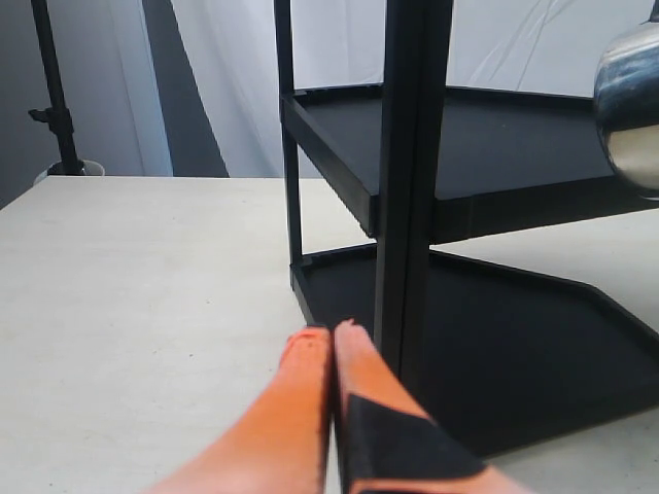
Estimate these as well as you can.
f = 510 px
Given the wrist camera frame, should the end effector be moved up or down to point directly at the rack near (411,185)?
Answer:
Up.
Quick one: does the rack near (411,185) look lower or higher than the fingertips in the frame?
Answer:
Higher.
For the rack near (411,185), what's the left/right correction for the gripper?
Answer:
1.4in to the right.
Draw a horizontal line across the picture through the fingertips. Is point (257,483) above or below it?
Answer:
Below.
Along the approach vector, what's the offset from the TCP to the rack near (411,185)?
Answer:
4.3in.
